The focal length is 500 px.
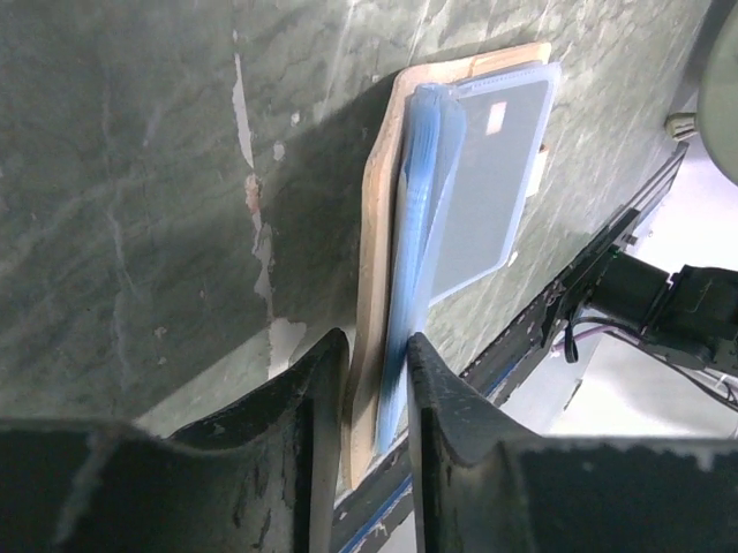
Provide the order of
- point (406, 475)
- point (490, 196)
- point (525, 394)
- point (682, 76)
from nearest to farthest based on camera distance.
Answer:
point (490, 196), point (406, 475), point (682, 76), point (525, 394)

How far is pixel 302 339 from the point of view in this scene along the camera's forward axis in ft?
0.55

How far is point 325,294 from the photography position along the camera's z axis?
16.6 cm

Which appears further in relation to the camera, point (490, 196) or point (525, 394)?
point (525, 394)

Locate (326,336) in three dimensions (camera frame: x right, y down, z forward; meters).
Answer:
(-0.011, 0.016, 0.134)

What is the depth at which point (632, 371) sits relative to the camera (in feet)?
3.28

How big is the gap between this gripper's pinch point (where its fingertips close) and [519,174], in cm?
11.1

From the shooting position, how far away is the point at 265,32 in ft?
0.35

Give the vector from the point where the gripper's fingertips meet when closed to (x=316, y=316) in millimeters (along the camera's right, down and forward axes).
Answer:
(-20, -5, 19)

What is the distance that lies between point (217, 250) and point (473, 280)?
146mm

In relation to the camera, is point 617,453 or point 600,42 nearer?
point 617,453

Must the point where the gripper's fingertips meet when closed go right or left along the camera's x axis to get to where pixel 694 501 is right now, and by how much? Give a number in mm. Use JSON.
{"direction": "right", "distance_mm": 18}

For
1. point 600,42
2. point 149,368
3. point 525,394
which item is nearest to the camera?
point 149,368

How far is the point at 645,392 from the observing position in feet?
3.26

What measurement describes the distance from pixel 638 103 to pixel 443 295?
0.809 feet

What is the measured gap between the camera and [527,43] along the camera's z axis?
0.19 meters

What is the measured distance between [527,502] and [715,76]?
1.618 feet

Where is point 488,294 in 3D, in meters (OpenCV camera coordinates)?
(0.071, 0.011, 0.292)

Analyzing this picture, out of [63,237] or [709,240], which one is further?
[709,240]

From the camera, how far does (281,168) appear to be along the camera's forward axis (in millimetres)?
127

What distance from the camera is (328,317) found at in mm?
173

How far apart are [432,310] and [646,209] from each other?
0.48 m

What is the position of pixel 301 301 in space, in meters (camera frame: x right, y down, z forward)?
(-0.021, 0.008, 0.158)

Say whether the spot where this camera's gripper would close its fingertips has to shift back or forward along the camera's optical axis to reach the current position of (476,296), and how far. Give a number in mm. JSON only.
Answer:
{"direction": "forward", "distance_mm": 128}

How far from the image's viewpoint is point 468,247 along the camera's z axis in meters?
0.22

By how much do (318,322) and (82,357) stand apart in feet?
0.25
